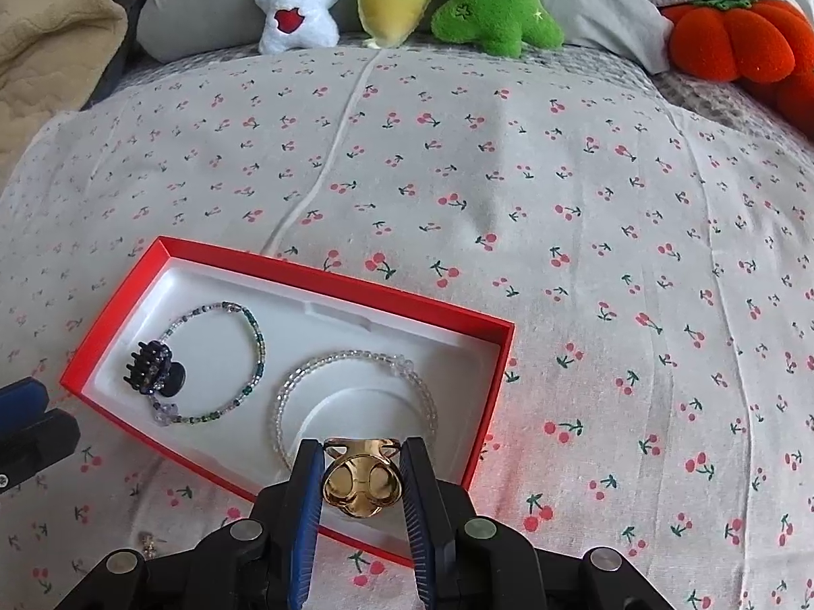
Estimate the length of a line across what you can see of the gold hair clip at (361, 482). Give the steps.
True size ≈ 2.4 cm
Endpoints: (361, 518), (362, 439)
Apparent size = √((362 - 361)² + (518 - 439)²) = 79 px
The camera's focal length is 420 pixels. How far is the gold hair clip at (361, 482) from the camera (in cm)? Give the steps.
Depth = focal length × true size / apparent size = 420 × 2.4 / 79 = 12.8 cm
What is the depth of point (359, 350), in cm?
16.8
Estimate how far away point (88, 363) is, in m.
0.166
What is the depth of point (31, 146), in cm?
45.8
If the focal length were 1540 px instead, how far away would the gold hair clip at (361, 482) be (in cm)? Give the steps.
Depth = focal length × true size / apparent size = 1540 × 2.4 / 79 = 46.8 cm
